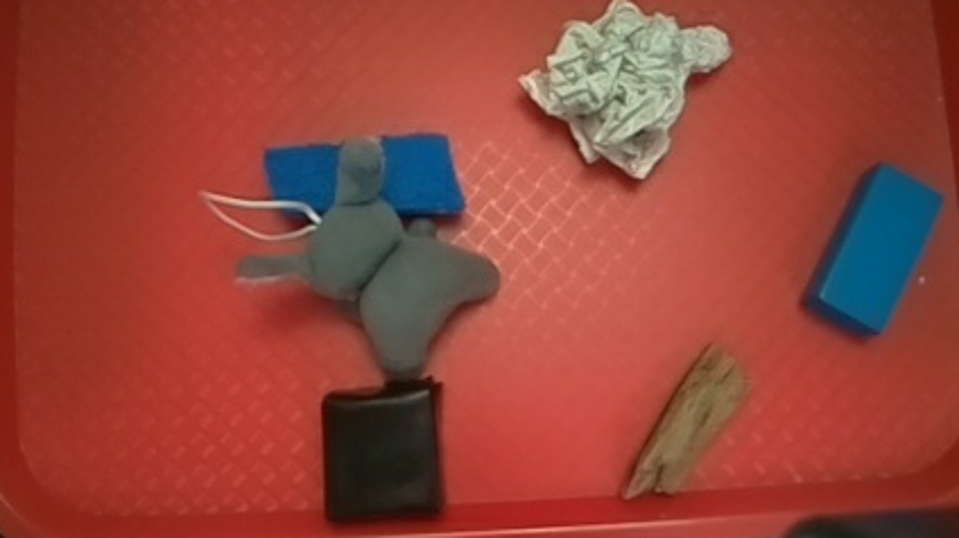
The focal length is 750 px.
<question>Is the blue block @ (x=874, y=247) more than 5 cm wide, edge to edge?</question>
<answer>No</answer>
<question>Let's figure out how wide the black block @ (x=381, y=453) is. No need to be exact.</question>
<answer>Close to 4 cm.</answer>
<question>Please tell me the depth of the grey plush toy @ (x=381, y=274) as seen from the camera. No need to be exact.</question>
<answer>26 cm from the camera.</answer>
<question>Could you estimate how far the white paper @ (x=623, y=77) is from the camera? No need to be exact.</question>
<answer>Close to 27 cm.</answer>
